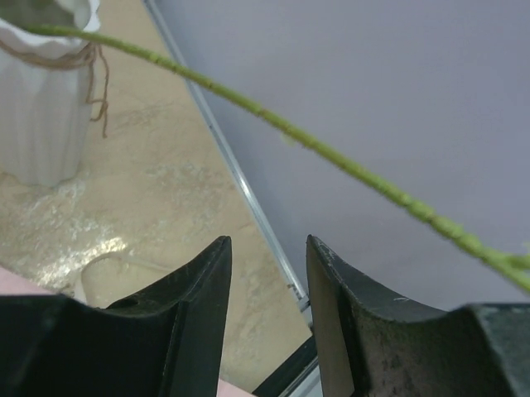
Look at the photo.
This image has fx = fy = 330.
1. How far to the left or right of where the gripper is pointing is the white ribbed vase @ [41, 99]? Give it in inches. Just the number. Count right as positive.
-6.2
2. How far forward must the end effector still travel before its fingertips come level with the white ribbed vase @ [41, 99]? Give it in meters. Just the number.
0.117
